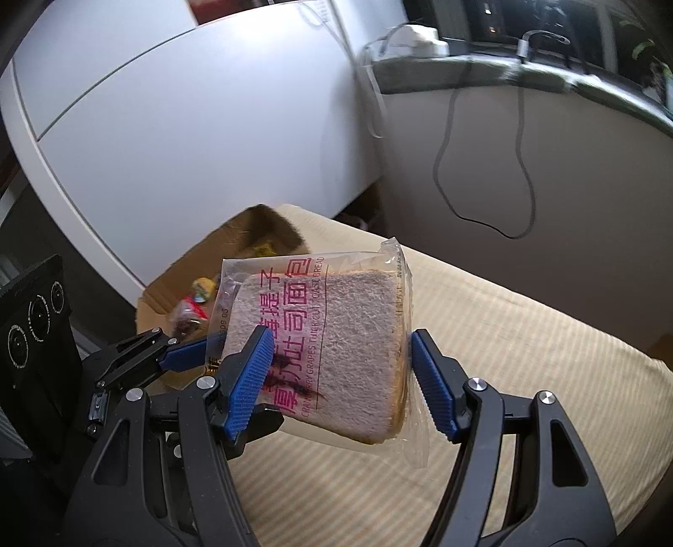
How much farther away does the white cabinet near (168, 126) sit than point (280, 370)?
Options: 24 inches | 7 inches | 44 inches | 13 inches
7 inches
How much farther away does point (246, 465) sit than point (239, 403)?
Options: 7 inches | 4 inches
4 inches
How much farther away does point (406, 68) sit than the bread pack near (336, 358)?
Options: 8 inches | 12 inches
12 inches
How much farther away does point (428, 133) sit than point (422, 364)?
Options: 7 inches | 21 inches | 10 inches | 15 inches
15 inches
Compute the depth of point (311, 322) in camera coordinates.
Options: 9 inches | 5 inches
5 inches
